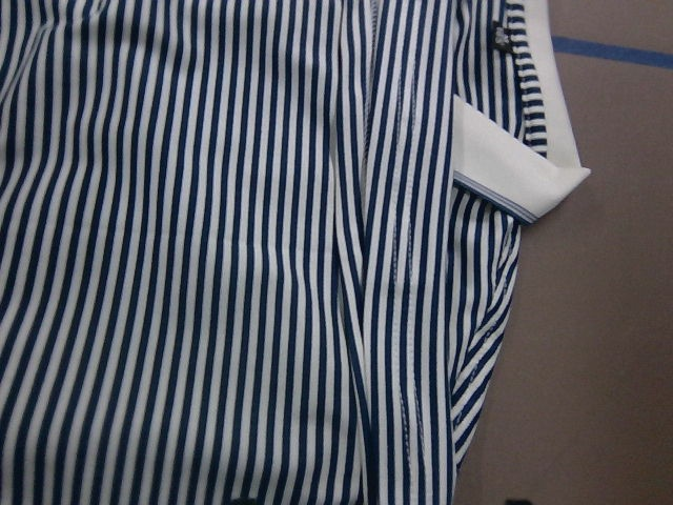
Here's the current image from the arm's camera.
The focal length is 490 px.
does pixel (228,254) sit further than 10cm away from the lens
Yes
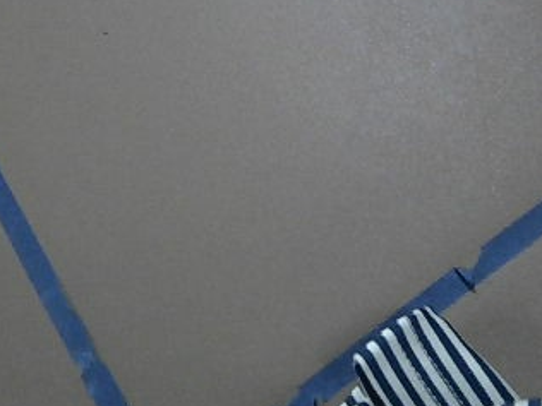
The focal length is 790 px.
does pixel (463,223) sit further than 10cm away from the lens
Yes
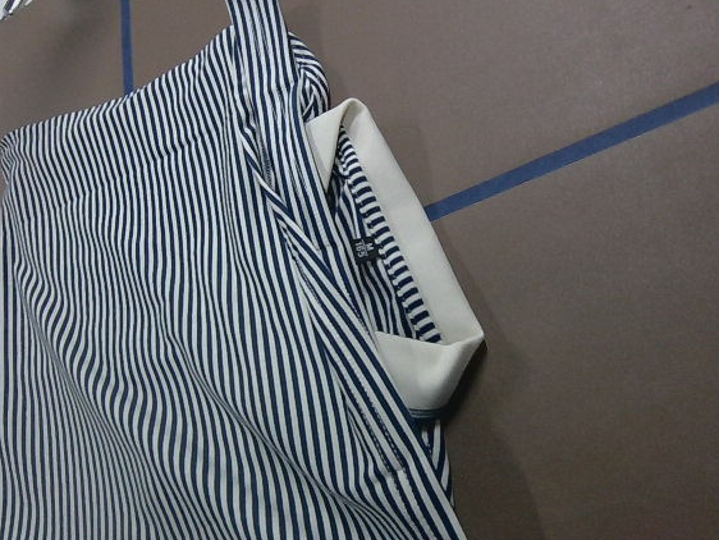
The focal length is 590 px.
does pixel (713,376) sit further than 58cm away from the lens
No
